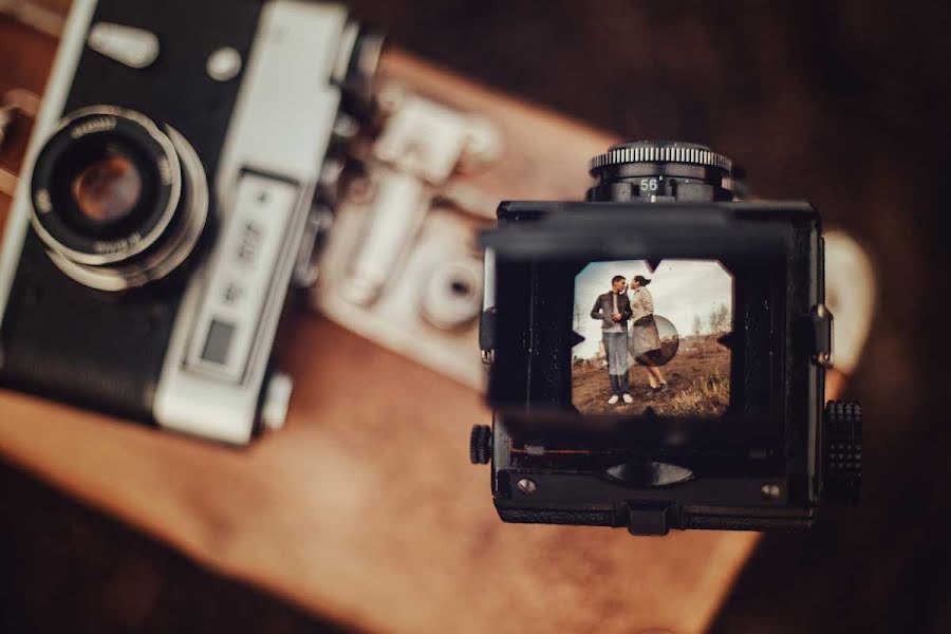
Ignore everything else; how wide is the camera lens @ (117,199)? Approx. 0.050 metres.
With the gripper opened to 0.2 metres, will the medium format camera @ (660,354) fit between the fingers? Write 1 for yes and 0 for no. 1
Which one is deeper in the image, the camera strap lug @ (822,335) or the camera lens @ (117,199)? The camera lens.
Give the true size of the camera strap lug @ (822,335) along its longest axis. Approx. 0.015 metres.
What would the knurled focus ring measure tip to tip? Approx. 0.036 metres.
